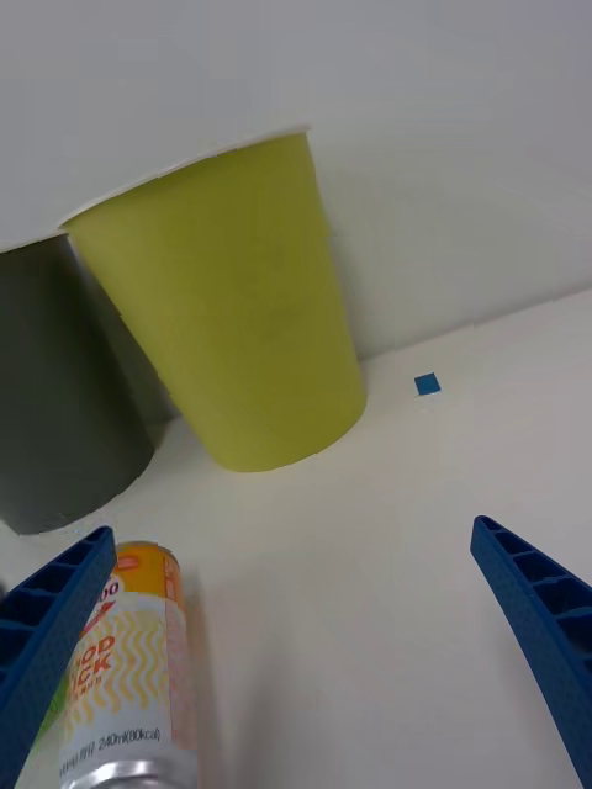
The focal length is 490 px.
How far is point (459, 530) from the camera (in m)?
0.27
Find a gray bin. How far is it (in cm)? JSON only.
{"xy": [56, 388], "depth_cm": 40.3}
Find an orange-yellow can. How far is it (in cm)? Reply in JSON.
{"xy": [131, 672], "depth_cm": 19.3}
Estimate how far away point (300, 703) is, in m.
0.21
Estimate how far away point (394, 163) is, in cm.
45.7
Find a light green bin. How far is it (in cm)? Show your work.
Position in the image: (234, 308)
Edges: (178, 169), (302, 459)
Span in pixels = sqrt((302 - 178)**2 + (459 - 169)**2) = 315 px
Real span ~ 22.8 cm
Depth = focal length * real span / span in pixels = 490 * 22.8 / 315 = 35.5 cm
